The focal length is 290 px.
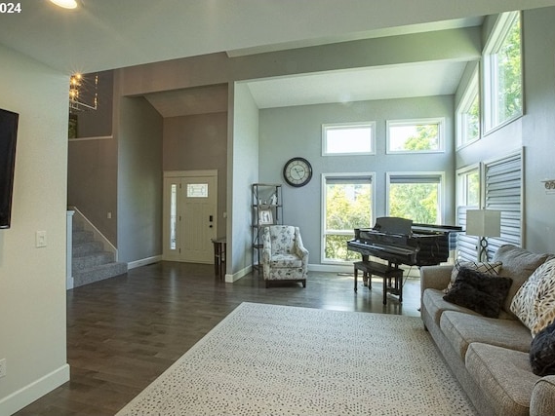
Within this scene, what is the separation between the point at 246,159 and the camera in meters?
5.64

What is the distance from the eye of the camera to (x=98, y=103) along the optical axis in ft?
21.2

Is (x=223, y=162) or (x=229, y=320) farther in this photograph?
(x=223, y=162)

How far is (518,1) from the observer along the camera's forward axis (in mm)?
1491

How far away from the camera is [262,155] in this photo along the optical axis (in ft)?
20.5

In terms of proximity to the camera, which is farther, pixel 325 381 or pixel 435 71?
pixel 435 71

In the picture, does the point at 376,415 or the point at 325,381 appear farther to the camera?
the point at 325,381

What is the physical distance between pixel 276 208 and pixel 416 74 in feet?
11.7

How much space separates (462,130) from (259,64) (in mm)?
3728

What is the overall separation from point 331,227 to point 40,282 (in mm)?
4762

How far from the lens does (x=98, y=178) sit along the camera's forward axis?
6.25m

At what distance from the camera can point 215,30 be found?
176cm

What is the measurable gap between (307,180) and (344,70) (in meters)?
2.18

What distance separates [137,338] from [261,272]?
3.00 meters

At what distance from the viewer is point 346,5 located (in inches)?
59.8

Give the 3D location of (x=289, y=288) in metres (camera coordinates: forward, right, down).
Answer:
(4.77, 0.20, 1.35)

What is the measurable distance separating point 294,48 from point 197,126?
10.4 ft

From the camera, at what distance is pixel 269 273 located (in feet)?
15.7

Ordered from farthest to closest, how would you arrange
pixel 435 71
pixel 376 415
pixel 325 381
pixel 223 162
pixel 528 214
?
1. pixel 223 162
2. pixel 435 71
3. pixel 528 214
4. pixel 325 381
5. pixel 376 415

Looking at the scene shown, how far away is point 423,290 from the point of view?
122 inches

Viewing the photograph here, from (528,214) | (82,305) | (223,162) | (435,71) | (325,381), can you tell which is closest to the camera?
(325,381)

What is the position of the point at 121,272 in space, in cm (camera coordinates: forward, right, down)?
(587, -311, 129)

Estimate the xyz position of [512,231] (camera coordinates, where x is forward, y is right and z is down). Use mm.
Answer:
(3234, 2726, 273)
